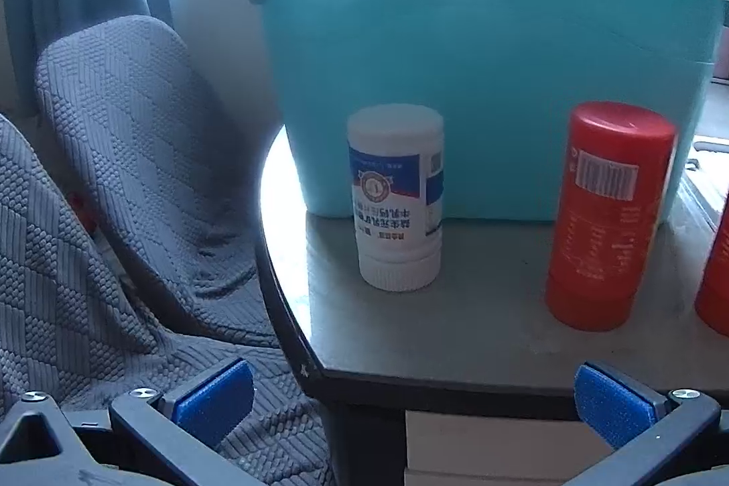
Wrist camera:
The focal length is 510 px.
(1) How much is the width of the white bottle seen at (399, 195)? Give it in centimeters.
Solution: Around 4.7 centimeters.
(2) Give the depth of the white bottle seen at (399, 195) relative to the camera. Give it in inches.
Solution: Around 9.8 inches.
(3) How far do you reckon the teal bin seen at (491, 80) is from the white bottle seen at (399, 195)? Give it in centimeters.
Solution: Around 9.1 centimeters.
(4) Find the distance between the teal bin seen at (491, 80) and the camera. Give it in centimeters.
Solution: Around 27.7 centimeters.
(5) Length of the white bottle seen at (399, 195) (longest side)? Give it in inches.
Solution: Around 4.0 inches.
